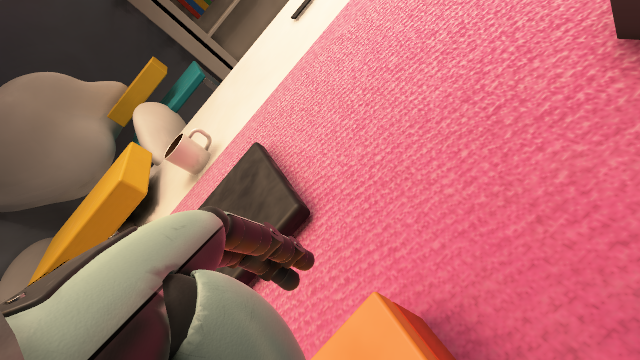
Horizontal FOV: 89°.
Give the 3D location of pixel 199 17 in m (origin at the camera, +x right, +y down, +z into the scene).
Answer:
(-0.932, -1.257, 2.517)

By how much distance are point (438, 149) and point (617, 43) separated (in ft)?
0.522

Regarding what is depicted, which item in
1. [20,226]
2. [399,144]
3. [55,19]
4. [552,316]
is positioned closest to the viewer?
[552,316]

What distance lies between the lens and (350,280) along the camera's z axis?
0.317 m

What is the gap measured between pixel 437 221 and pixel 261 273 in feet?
0.584

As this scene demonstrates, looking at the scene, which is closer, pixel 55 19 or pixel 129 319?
pixel 129 319

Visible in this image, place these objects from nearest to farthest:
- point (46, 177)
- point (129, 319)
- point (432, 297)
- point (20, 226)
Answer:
point (129, 319)
point (432, 297)
point (46, 177)
point (20, 226)

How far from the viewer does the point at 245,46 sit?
110.60 inches

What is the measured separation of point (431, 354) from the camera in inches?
7.38

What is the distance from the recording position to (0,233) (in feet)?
5.430

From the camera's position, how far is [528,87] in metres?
0.298

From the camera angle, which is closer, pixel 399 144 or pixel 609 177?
pixel 609 177

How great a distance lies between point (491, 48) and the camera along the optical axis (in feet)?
1.169

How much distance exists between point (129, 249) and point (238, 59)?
9.944 feet

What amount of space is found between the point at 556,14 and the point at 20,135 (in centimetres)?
205.2

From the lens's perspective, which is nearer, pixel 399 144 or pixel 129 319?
pixel 129 319

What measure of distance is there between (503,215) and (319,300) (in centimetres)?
18.8

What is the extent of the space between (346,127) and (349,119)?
0.015 m

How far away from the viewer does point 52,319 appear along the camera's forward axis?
0.167 feet

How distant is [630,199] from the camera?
20.4 centimetres

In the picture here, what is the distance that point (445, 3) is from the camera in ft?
1.531

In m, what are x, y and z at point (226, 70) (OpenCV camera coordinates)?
(-0.782, -0.915, 2.720)

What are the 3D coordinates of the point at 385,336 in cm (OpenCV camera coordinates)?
(3.9, 9.4, 19.5)
